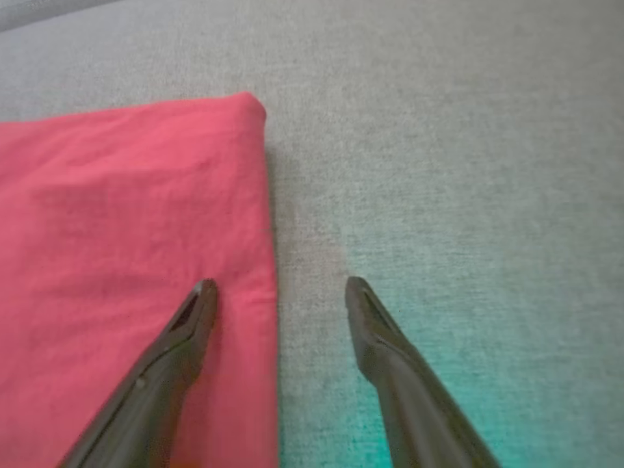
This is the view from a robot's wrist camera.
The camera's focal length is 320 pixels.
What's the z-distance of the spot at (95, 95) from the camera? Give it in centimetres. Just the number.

18.9

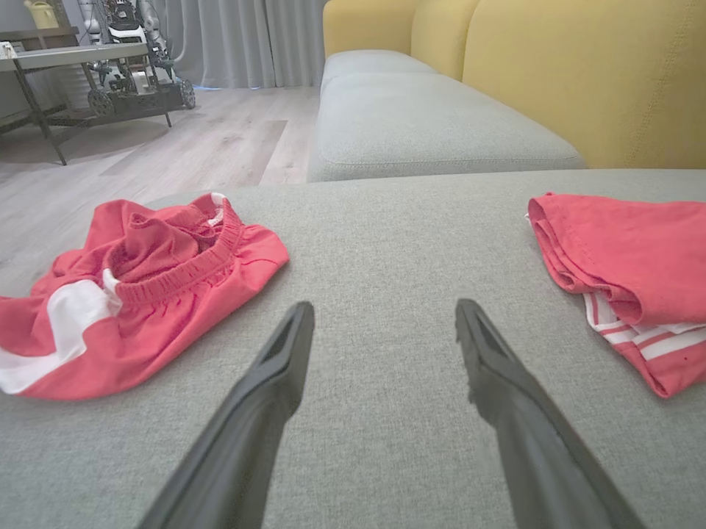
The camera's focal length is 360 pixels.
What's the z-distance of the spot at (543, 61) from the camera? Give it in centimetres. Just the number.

86.7

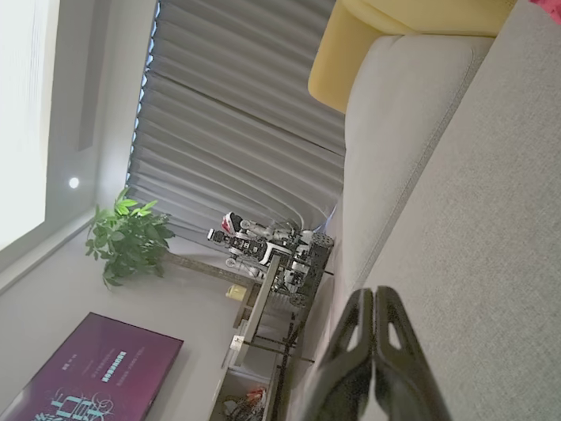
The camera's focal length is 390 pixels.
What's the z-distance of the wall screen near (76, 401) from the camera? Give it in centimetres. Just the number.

260.1

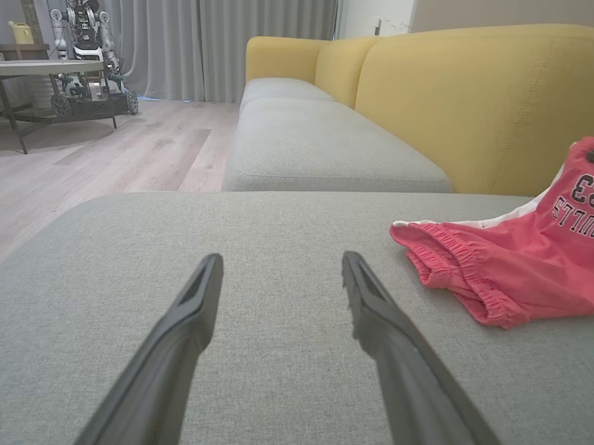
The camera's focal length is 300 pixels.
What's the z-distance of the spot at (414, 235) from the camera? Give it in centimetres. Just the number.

32.5

